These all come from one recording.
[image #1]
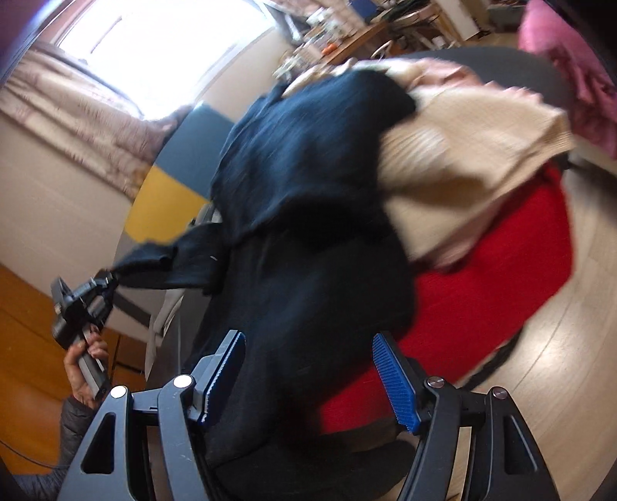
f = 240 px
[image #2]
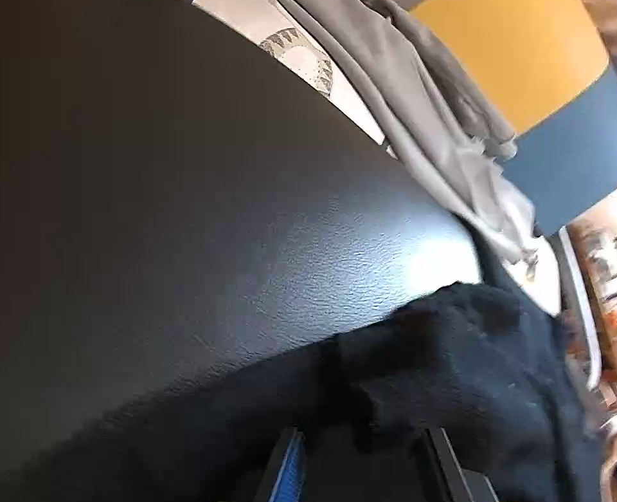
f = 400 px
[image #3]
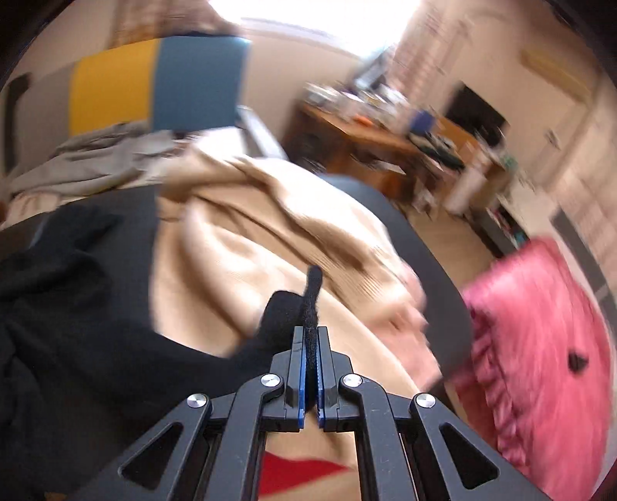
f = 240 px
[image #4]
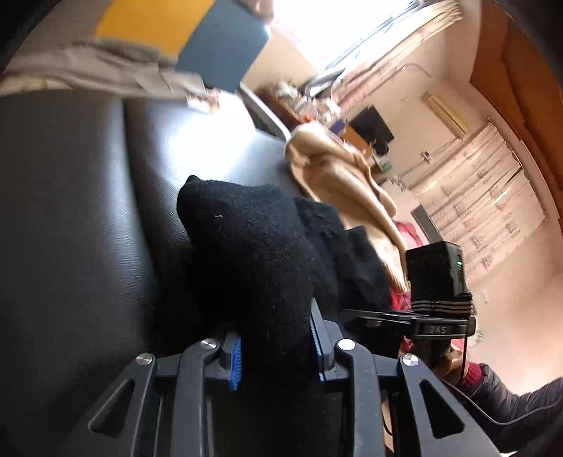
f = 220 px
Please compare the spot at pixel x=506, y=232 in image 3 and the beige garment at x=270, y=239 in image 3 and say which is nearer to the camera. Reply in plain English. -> Looking at the spot at pixel x=506, y=232 in image 3 and the beige garment at x=270, y=239 in image 3, what sits nearer the lens is the beige garment at x=270, y=239 in image 3.
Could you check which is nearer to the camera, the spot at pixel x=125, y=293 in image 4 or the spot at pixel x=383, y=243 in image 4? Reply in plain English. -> Of the spot at pixel x=125, y=293 in image 4 and the spot at pixel x=383, y=243 in image 4, the lower depth value goes to the spot at pixel x=125, y=293 in image 4.
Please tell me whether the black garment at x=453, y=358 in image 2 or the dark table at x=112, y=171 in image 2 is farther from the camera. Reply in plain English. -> Of the black garment at x=453, y=358 in image 2 and the dark table at x=112, y=171 in image 2, the more remote from the camera is the black garment.
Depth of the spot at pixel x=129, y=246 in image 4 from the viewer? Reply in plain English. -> The estimated depth of the spot at pixel x=129, y=246 in image 4 from the camera is 14.1 cm.
